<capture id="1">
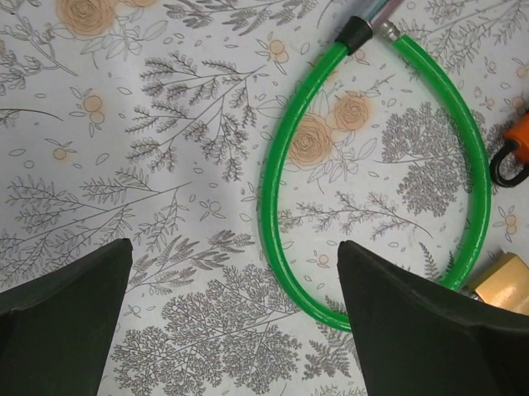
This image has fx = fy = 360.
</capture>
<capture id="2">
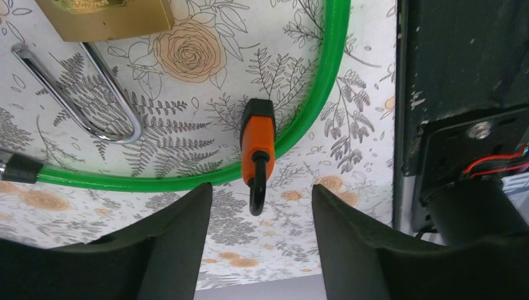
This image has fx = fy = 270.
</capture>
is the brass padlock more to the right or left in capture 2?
Left
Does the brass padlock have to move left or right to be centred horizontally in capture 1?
Left
